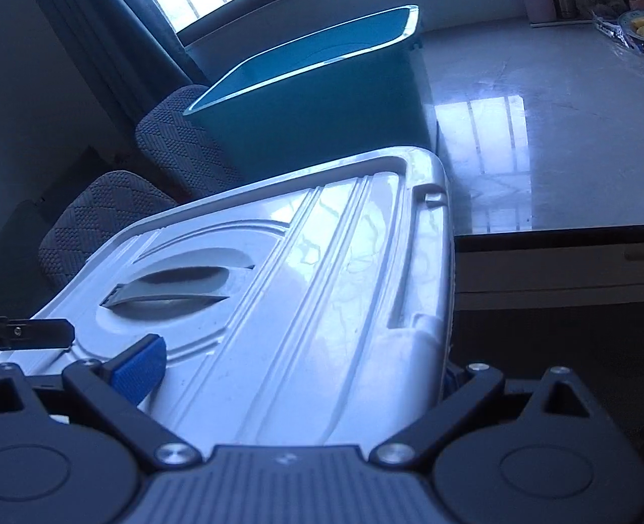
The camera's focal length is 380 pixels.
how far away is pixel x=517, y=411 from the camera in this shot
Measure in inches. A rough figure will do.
3 inches, roughly.
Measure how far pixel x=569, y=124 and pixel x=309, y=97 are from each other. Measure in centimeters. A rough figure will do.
Roughly 32 centimeters.
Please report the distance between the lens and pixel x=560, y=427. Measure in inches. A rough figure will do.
Around 2 inches.
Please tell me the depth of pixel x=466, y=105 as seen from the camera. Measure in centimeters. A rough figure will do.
Around 50 centimeters.
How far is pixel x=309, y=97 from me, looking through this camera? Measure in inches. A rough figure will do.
I'd say 15 inches.
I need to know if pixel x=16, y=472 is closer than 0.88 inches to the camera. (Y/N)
N
